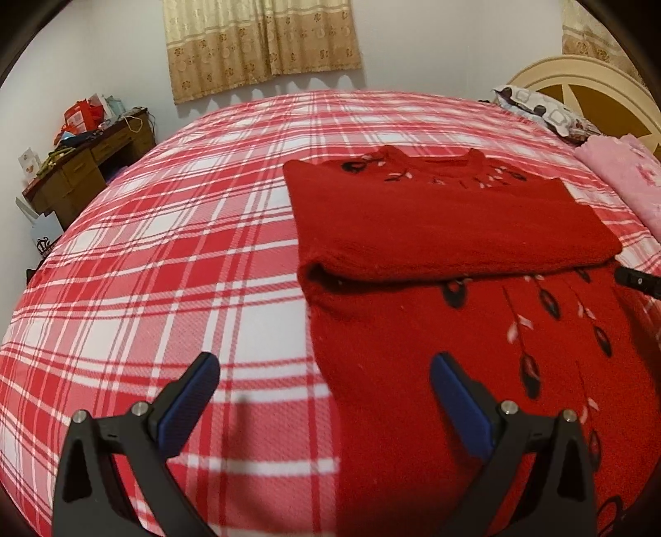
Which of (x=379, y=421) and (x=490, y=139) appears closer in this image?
(x=379, y=421)

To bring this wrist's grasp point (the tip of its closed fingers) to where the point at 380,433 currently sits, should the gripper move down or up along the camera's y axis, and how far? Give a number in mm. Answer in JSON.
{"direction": "down", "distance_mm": 36}

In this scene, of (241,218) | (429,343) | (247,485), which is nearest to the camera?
(247,485)

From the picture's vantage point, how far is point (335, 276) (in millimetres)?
155

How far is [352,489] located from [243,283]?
0.154m

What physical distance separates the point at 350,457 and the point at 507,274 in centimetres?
16.6

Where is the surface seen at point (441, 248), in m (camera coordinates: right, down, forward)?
(0.082, -0.023, 0.162)

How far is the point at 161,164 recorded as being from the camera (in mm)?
425

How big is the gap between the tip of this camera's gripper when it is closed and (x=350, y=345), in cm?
1.5

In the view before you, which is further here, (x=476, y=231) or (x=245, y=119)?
(x=245, y=119)

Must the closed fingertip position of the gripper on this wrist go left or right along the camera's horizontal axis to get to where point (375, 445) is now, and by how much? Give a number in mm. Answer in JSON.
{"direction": "right", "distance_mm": 24}

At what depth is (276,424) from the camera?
0.378 ft

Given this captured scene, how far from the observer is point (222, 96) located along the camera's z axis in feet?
5.046

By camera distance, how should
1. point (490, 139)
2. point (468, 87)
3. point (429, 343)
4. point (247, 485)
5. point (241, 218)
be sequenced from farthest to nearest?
point (468, 87) → point (490, 139) → point (241, 218) → point (429, 343) → point (247, 485)

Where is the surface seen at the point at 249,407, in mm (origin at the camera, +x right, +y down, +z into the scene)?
(-41, 69, 122)

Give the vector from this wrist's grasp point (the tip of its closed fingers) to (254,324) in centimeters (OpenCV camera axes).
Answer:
(-4.5, -0.7, 2.8)

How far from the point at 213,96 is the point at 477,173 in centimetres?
217.7

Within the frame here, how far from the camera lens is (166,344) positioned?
0.151 m

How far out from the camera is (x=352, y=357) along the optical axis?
12.8 cm

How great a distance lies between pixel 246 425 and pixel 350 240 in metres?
0.127

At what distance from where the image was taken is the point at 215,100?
1.560 meters

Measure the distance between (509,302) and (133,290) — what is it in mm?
313

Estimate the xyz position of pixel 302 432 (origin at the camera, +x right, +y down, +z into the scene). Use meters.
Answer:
(-0.011, 0.077, 0.112)

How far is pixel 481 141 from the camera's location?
37.6 cm

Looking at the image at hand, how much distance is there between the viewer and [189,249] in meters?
0.221

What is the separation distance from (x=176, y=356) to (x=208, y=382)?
0.070 meters

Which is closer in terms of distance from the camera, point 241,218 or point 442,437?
point 442,437
